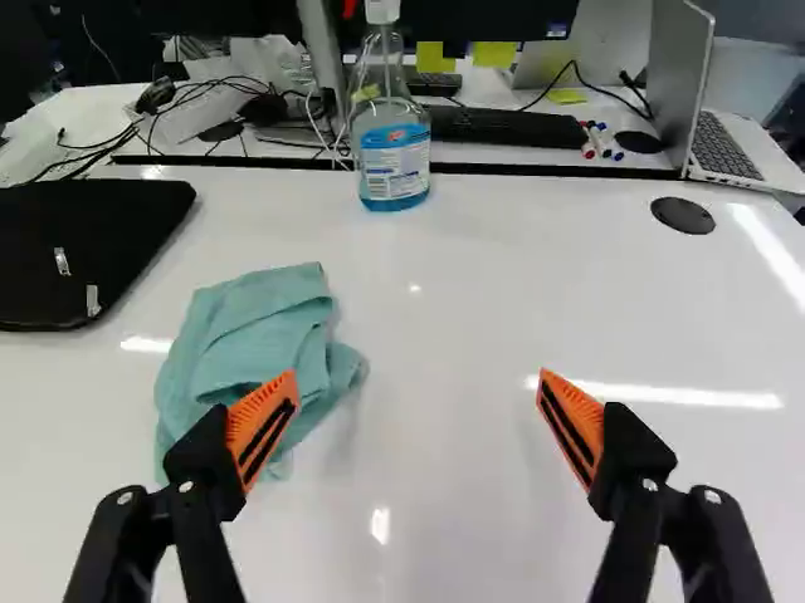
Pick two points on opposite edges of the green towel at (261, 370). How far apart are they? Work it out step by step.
Real span: about 17.1 cm
Edge pixels: (159, 376), (362, 366)
Apparent span = sqrt((362 - 159)^2 + (376 - 366)^2) = 203 px
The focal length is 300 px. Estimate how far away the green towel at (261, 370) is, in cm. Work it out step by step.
Distance from the camera = focal length * real span / apparent span = 300 * 17.1 / 203 = 25.3 cm
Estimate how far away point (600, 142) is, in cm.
54.9
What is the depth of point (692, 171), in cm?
48.6
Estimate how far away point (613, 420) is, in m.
0.122
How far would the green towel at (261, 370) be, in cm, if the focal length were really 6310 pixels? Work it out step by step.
Distance from the camera = focal length * real span / apparent span = 6310 * 17.1 / 203 = 531.5 cm
